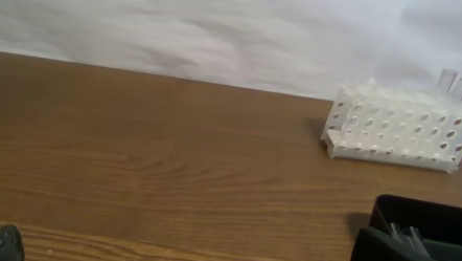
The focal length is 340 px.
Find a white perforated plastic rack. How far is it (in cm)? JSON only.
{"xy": [393, 126], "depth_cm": 44.1}
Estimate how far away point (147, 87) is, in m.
0.574
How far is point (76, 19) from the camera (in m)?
0.585
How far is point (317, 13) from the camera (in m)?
0.552
